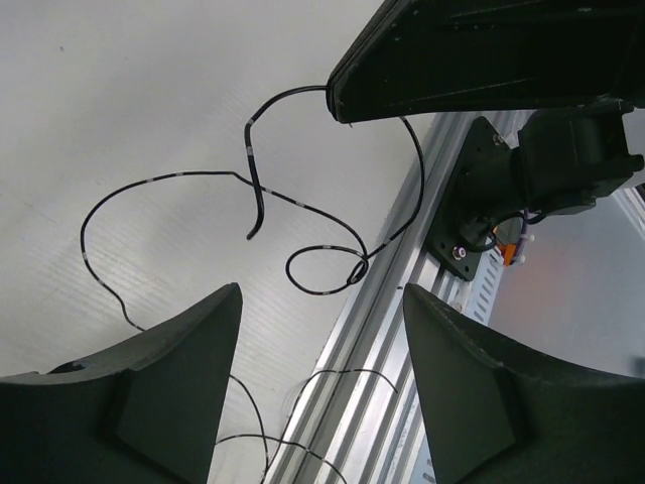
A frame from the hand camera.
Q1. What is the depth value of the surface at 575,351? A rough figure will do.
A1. ~521 millimetres.

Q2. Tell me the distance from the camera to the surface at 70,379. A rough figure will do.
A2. ~61 millimetres.

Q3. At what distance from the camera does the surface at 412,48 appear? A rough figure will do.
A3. ~109 millimetres.

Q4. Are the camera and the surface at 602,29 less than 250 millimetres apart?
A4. Yes.

